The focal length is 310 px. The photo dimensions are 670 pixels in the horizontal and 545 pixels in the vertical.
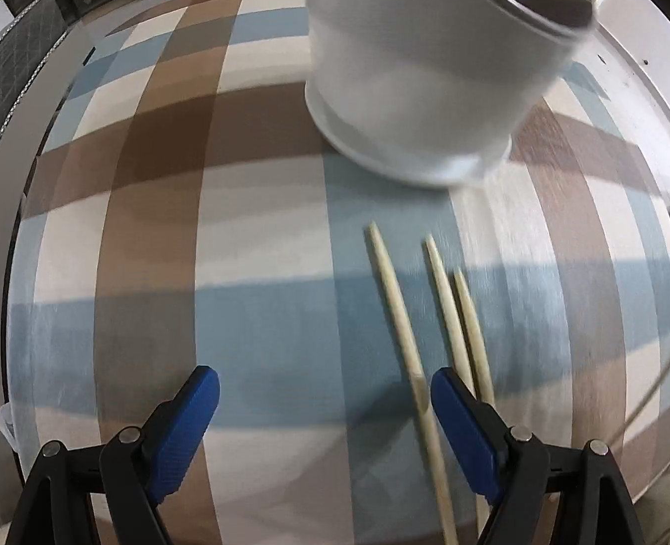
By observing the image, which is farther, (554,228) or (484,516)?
(554,228)

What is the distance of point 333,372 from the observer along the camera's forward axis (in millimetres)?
121

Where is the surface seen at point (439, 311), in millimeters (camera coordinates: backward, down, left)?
(-130, 17, -47)

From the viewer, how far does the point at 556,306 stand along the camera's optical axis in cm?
13.4

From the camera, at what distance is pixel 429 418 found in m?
0.117

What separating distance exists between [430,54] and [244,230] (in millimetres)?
106

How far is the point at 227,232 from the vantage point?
0.136m

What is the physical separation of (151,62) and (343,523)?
336mm

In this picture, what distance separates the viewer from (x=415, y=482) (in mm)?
109

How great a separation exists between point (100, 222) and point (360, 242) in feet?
0.475

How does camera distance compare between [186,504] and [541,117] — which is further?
[541,117]

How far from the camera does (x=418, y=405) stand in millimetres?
119

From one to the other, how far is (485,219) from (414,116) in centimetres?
7.3

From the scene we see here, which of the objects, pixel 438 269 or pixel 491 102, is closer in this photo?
pixel 491 102

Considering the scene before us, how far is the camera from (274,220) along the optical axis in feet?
0.454

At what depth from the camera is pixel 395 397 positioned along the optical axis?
0.120 metres

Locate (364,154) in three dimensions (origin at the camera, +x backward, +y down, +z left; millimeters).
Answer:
(-128, -52, -13)

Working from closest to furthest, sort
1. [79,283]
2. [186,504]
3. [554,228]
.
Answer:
[186,504], [79,283], [554,228]

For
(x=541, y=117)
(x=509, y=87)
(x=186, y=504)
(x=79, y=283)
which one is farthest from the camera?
(x=541, y=117)

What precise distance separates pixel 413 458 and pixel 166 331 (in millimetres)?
124

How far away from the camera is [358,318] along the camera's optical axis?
0.420ft

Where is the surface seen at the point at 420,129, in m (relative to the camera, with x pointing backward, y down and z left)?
(-0.103, -0.054, -0.032)

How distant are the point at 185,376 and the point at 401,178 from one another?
0.131 meters
